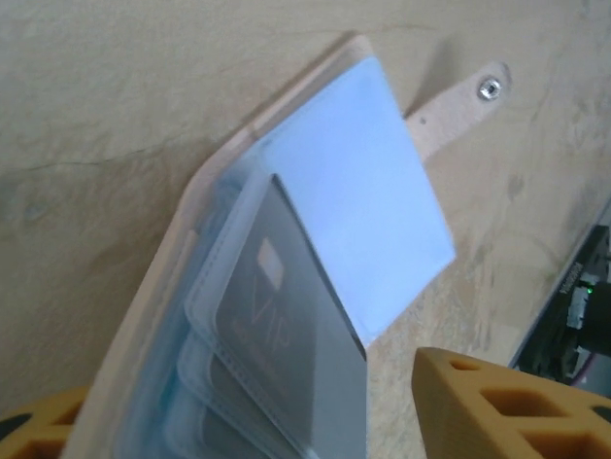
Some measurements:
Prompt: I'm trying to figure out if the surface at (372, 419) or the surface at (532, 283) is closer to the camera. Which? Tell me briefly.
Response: Pretty sure it's the surface at (372, 419).

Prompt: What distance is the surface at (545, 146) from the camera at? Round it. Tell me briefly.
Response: Around 0.27 m.

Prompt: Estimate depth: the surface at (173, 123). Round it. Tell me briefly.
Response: Maybe 0.10 m.

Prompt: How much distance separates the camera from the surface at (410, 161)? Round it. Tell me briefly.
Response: 0.15 m.

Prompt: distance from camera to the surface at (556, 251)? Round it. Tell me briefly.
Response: 0.31 m.

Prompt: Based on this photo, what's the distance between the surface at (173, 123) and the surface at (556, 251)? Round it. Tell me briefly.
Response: The distance is about 0.33 m.

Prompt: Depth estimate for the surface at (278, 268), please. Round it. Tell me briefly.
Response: Depth: 0.09 m.

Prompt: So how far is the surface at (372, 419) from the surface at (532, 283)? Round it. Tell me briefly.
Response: Somewhere around 0.19 m.

